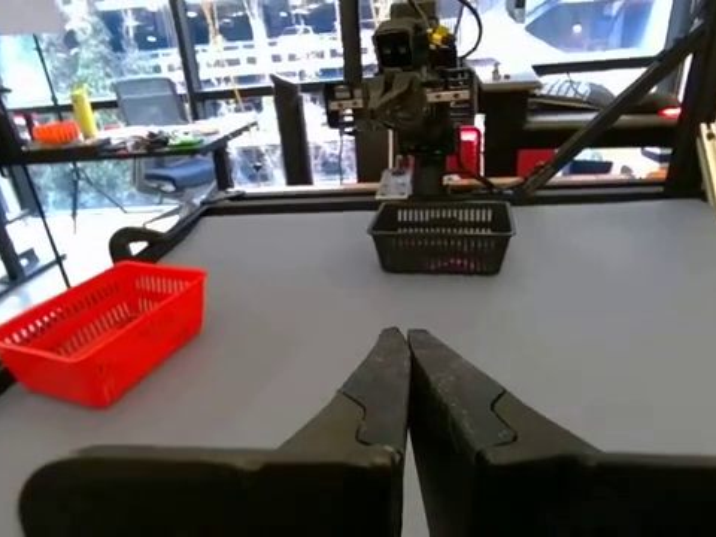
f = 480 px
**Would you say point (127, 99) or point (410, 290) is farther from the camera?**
point (127, 99)

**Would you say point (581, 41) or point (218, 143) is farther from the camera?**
point (581, 41)

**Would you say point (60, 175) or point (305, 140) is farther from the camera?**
point (60, 175)

